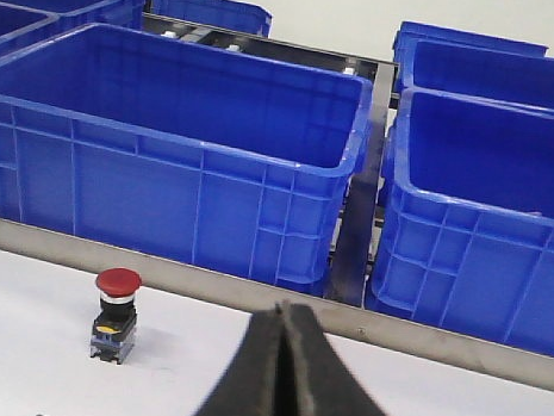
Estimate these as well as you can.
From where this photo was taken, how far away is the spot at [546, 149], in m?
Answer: 0.800
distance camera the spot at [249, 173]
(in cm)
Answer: 56.9
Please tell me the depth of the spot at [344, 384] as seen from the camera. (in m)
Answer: 0.085
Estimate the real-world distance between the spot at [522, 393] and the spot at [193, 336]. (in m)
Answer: 0.324
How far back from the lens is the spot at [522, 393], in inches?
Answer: 22.9
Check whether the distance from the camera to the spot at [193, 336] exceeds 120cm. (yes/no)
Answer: no
